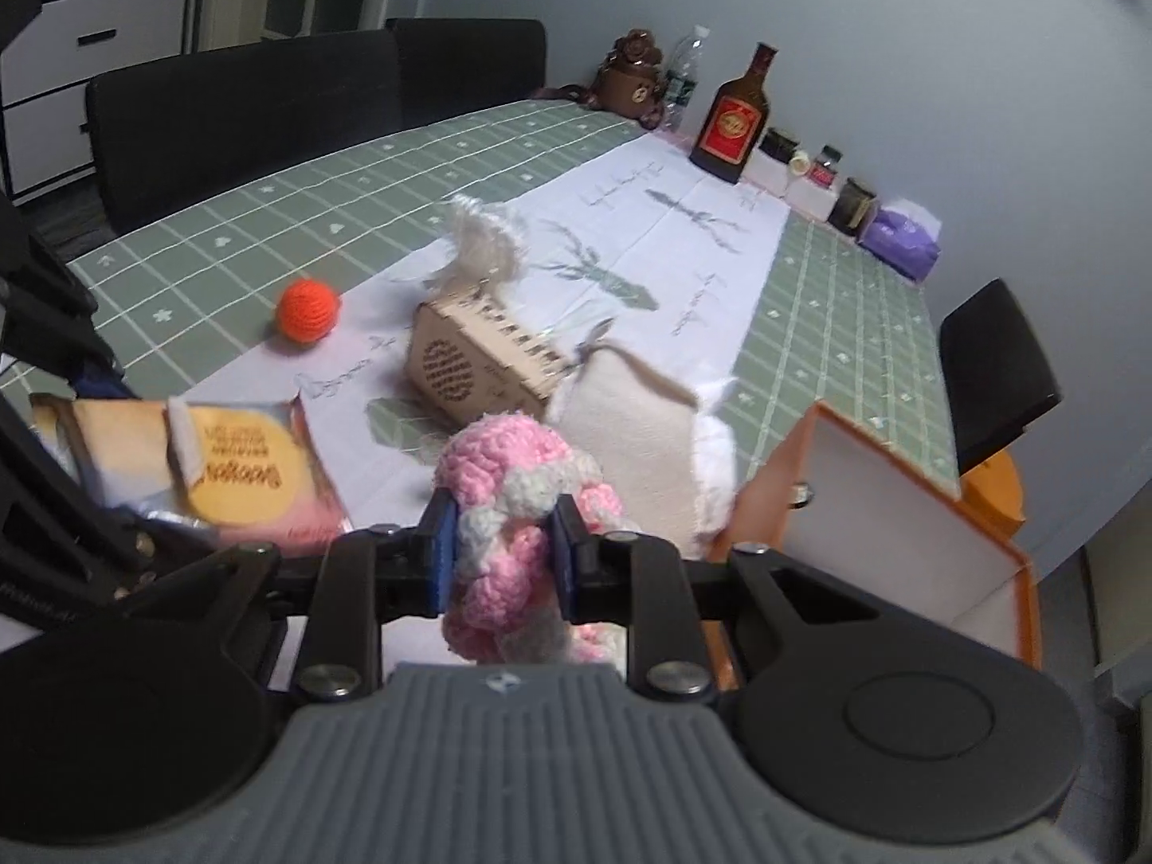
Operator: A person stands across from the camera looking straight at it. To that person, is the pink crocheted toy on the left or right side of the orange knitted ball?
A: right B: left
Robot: B
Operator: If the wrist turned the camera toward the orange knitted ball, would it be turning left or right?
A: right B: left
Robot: B
